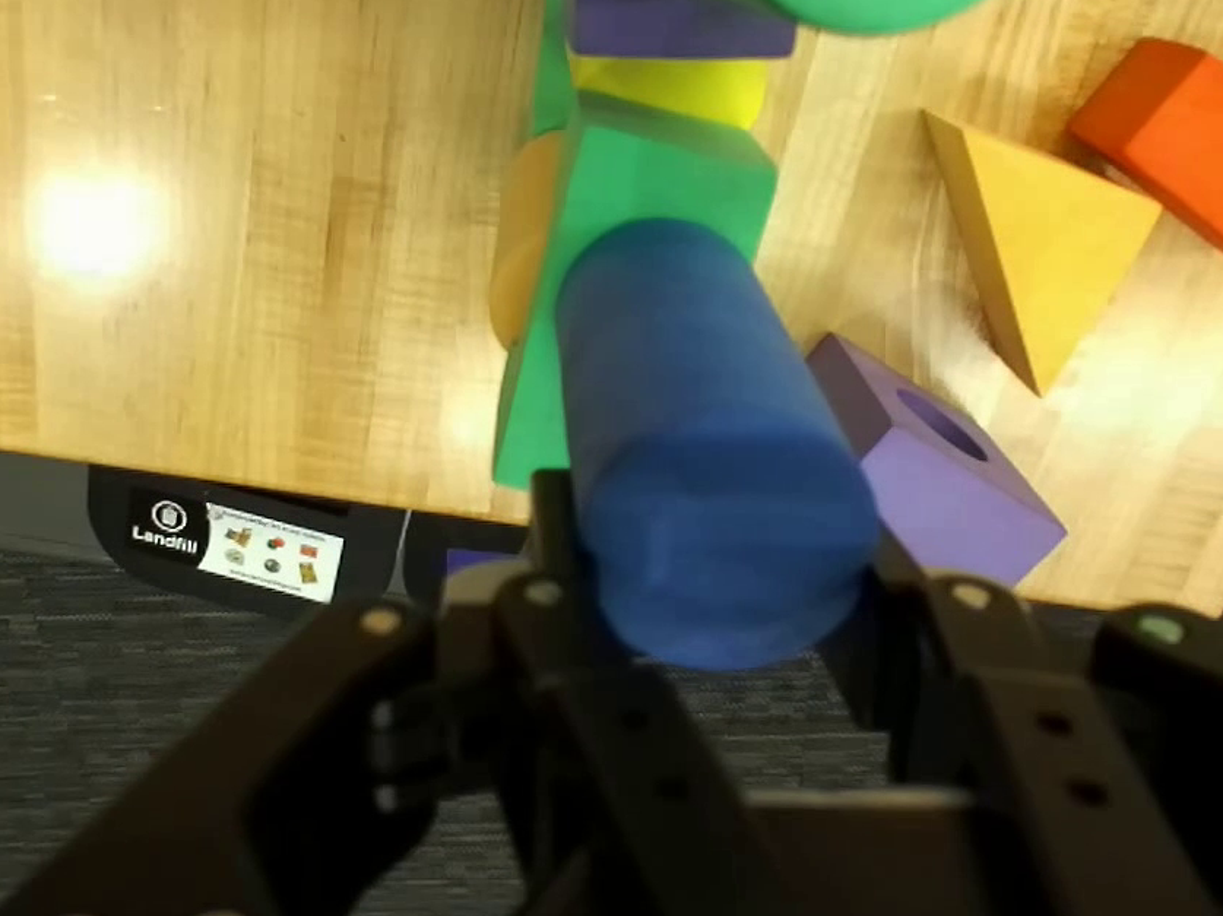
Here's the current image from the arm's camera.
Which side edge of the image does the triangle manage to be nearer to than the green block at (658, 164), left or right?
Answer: right
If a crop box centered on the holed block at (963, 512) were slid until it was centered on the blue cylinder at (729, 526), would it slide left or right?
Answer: left
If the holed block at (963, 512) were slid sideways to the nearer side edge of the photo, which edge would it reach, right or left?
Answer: right
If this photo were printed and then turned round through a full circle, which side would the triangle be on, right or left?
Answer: right
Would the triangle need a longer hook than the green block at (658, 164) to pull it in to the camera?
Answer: yes
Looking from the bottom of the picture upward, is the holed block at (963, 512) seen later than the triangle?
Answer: no
